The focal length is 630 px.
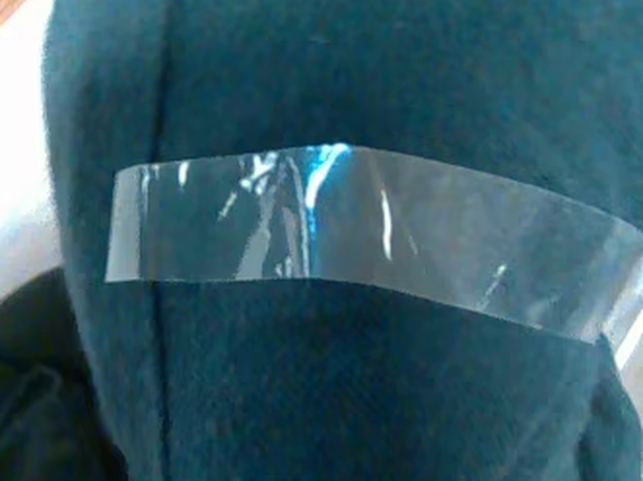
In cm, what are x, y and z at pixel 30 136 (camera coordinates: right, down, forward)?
(-16.1, -5.7, 33.8)

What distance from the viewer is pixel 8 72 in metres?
0.363

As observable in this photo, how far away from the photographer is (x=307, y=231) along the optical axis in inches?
2.92

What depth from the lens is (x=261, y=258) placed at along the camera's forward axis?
0.075m

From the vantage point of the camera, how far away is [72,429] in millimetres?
199

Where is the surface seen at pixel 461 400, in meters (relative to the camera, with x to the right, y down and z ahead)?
(0.016, 0.018, 0.072)

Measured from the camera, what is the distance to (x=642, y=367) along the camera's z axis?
0.766 feet

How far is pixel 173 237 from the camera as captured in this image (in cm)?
7.8

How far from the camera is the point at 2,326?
191 millimetres

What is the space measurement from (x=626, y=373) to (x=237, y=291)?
0.664 ft

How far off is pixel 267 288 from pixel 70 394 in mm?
156

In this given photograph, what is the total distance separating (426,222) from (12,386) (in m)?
0.170

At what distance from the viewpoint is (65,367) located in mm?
203

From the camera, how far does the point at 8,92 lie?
0.356m

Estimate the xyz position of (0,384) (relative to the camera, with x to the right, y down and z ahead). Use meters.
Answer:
(-0.102, 0.046, 0.191)

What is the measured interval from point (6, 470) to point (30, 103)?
0.230 metres
